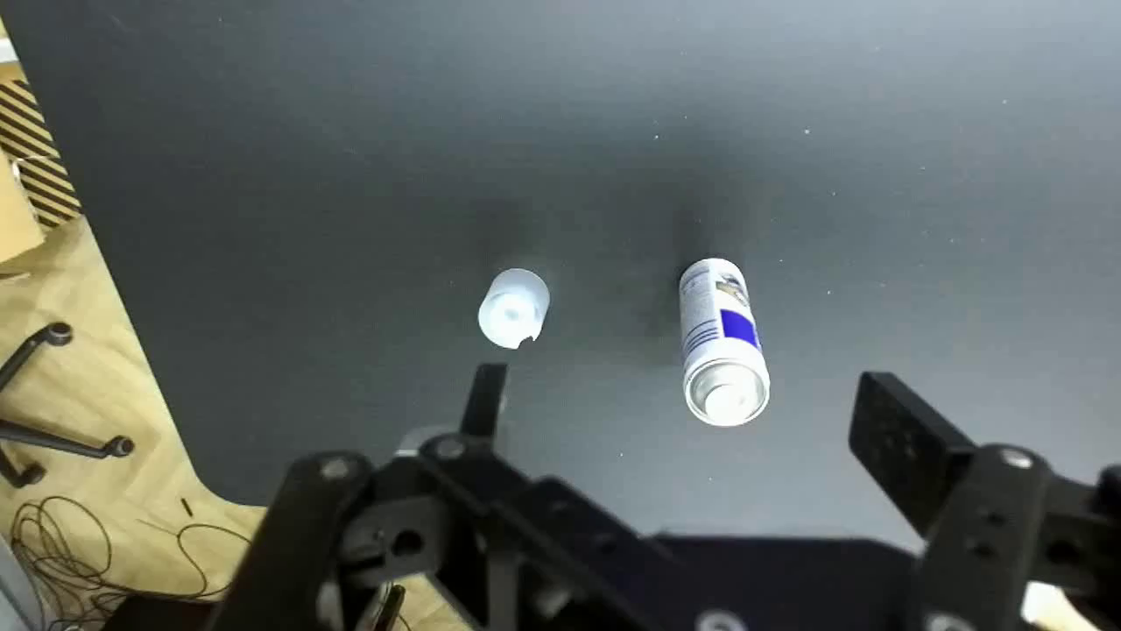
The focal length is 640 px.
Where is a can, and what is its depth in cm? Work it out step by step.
Position in the image: (725, 379)
Edge pixels: (681, 344), (759, 340)
Span in pixels = sqrt((759 - 681)^2 + (344 - 340)^2) = 78 px
Actual span: about 5.8 cm
Distance = focal length * actual span / span in pixels = 640 * 5.8 / 78 = 47.6 cm
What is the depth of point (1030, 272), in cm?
56.1
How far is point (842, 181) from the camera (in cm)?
54.1
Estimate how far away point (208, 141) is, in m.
0.60
